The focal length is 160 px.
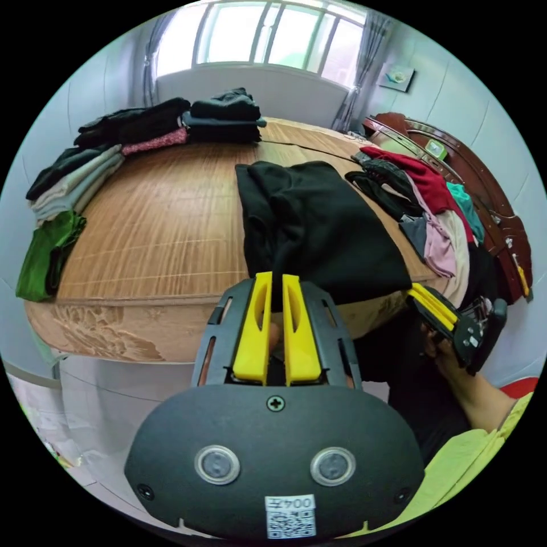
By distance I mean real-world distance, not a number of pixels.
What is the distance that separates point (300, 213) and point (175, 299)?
0.924 feet

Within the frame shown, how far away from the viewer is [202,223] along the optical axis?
0.345 m

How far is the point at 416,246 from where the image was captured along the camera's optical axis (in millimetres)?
463

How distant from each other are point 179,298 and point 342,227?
34.8cm

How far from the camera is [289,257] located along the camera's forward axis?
0.845 ft

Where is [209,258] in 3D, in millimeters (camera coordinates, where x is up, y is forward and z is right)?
(39, 304, -132)

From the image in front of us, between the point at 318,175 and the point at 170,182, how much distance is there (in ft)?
1.593

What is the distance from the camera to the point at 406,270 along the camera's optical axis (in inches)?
12.56

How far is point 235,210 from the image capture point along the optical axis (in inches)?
15.11

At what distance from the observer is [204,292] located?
0.886 feet

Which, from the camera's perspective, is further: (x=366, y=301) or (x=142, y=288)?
(x=366, y=301)

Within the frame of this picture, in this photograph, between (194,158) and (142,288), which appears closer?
(142,288)

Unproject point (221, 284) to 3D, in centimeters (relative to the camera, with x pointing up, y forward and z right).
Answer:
(-1.1, 28.3, -9.8)

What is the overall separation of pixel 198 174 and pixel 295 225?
436mm

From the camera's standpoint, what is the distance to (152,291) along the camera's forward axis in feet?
0.811

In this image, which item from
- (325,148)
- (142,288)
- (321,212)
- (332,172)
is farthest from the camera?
(325,148)

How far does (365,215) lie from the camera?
0.331 m

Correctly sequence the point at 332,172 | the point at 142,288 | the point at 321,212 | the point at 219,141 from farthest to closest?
the point at 219,141, the point at 332,172, the point at 321,212, the point at 142,288

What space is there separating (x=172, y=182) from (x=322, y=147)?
3.130ft

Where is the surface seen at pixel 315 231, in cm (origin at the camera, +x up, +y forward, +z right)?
(9.3, 29.9, 7.7)

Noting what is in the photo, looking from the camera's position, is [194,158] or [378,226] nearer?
[378,226]

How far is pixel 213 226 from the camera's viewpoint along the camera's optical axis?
0.347 metres

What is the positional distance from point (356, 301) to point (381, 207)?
0.534 metres
